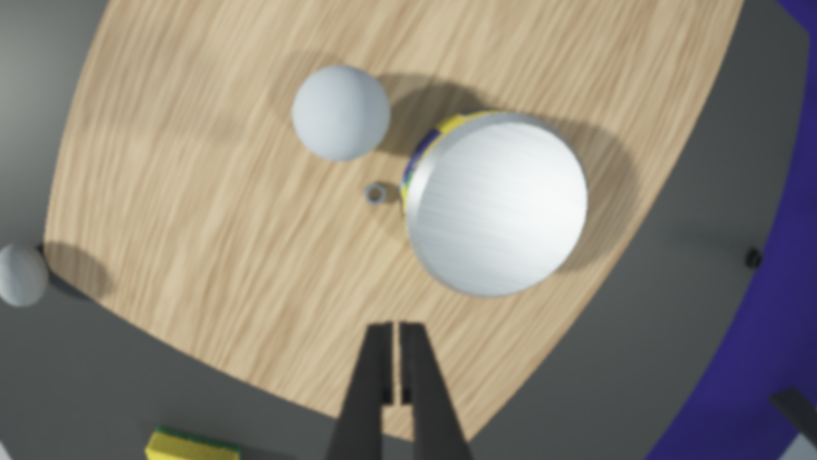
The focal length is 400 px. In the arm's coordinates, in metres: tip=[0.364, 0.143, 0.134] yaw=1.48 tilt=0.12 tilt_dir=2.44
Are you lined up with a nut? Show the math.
Nut: at (379, 199)
Going straight down, the gripper lands at: (378, 203)
Offset right in the image ≈ 0.001 m
Offset up in the image ≈ 0.003 m
Image right, in the arm's axes = (cos(yaw), sin(yaw)) = (cos(1.48), sin(1.48)) = (0.091, 0.996)
Image up, in the arm's axes = (-sin(yaw), cos(yaw)) = (-0.996, 0.091)
Move = offset right × image right + offset up × image up = 0.001 × (0.091, 0.996) + 0.003 × (-0.996, 0.091) = (-0.003, 0.001) m
Goal = tip + move = (0.364, 0.143) + (-0.003, 0.001) = (0.361, 0.144) m
Length of the move = √((-0.003)² + 0.001²) = 0.003 m
Lined up (within 0.02 m)? 0.003 < 0.02, so yes
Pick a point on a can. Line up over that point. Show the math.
Can: at (493, 201)
Going straight down, the gripper lands at: (378, 203)
Offset right in the image ≈ 0.046 m
Offset up in the image ≈ 0.010 m
Image right, in the arm's axes = (cos(yaw), sin(yaw)) = (cos(1.48), sin(1.48)) = (0.091, 0.996)
Image up, in the arm's axes = (-sin(yaw), cos(yaw)) = (-0.996, 0.091)
Move = offset right × image right + offset up × image up = 0.046 × (0.091, 0.996) + 0.010 × (-0.996, 0.091) = (-0.006, 0.047) m
Goal = tip + move = (0.364, 0.143) + (-0.006, 0.047) = (0.358, 0.190) m
Length of the move = √((-0.006)² + 0.047²) = 0.047 m
Lined up already (within 0.02 m)? 0.047 ≥ 0.02, so no
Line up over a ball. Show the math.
Ball: at (341, 112)
Going straight down, the gripper lands at: (378, 203)
Offset right in the image ≈ -0.013 m
Offset up in the image ≈ 0.048 m
Image right, in the arm's axes = (cos(yaw), sin(yaw)) = (cos(1.48), sin(1.48)) = (0.091, 0.996)
Image up, in the arm's axes = (-sin(yaw), cos(yaw)) = (-0.996, 0.091)
Move = offset right × image right + offset up × image up = -0.013 × (0.091, 0.996) + 0.048 × (-0.996, 0.091) = (-0.049, -0.009) m
Goal = tip + move = (0.364, 0.143) + (-0.049, -0.009) = (0.315, 0.134) m
Length of the move = √((-0.049)² + (-0.009)²) = 0.050 m
Lined up already (within 0.02 m)? 0.050 ≥ 0.02, so no
